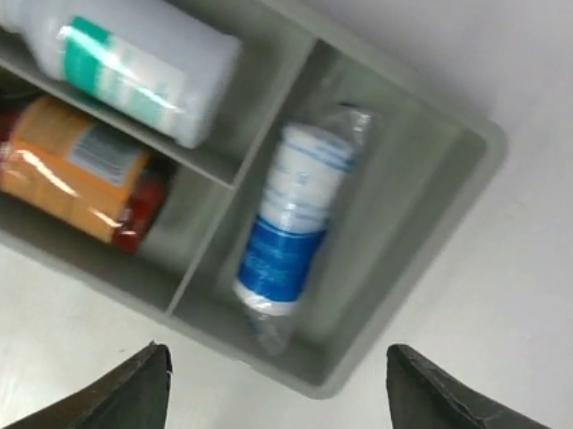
1. Would moving the white bottle at [104, 46] a bit to the left, as the camera sees it, bring it sideways closer to the blue-white wrapped roll at [292, 223]?
[A] no
[B] yes
[A] no
2. A person stands in front of the camera, facing it. Which of their hands, left or right, is nearer to the white bottle at [104, 46]?
[A] left
[B] right
[B] right
3. Rotate this image 180 degrees: would the blue-white wrapped roll at [292, 223] then appear lower than the white bottle at [104, 46]?
[A] no
[B] yes
[A] no
